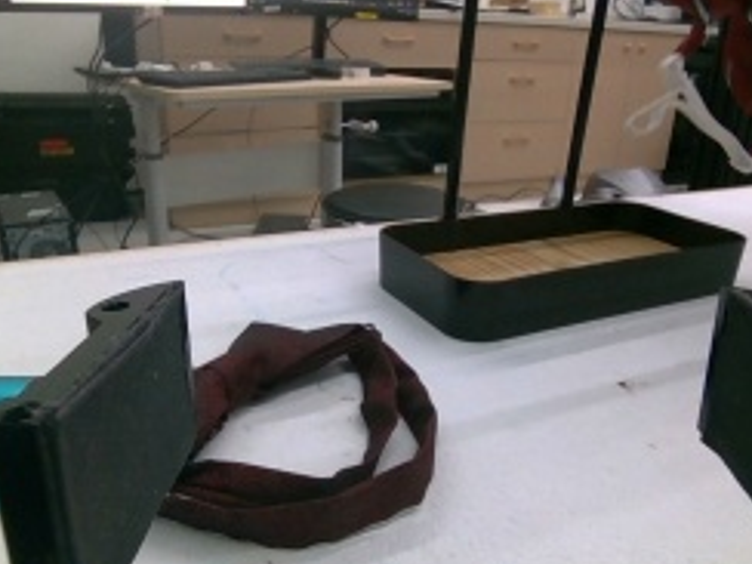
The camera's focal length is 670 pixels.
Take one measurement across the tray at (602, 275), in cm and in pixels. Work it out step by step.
True size ≈ 19.7 cm
Opposite edges: (387, 288), (740, 252)
Size in the image = √((740 - 387)² + (288 - 252)²) = 355 px
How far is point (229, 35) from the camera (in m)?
2.411
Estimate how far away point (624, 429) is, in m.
0.247
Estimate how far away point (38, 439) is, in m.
0.064
